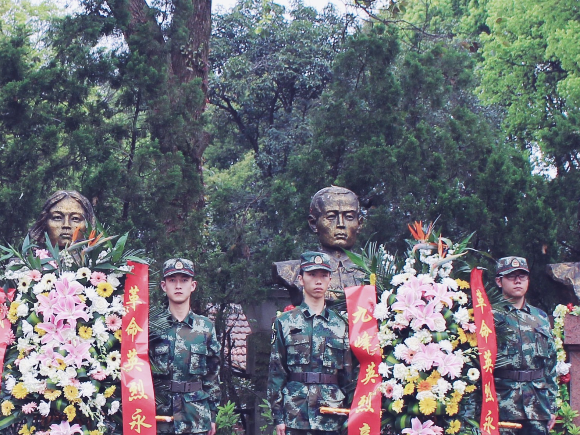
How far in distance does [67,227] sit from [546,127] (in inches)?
187

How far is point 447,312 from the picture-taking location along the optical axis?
7244 millimetres

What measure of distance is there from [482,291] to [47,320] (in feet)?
7.74

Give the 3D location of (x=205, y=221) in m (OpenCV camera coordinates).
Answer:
(-0.65, 0.03, 10.08)

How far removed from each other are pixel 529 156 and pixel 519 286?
408 cm

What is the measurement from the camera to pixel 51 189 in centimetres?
978

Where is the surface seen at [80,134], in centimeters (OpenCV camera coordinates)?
(-157, -63, 981)

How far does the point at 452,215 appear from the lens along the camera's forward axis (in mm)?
10359

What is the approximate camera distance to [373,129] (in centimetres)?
1045

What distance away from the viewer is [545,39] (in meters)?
22.5

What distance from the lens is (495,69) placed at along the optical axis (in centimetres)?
2308

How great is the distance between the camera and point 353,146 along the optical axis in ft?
34.4

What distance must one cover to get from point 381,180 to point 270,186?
0.94 metres

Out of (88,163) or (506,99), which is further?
(506,99)

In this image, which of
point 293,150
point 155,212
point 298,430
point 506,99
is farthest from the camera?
point 506,99

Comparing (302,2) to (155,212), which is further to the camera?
(302,2)

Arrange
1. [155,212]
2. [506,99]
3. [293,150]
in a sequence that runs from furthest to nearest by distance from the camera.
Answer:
[506,99] > [293,150] > [155,212]

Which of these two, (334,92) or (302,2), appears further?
(302,2)

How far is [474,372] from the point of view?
7112 mm

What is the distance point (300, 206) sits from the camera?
1006 cm

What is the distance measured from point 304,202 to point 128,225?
136cm

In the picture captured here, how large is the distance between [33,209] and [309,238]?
207 centimetres

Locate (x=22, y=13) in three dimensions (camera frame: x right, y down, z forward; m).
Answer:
(-7.23, -5.59, 35.14)
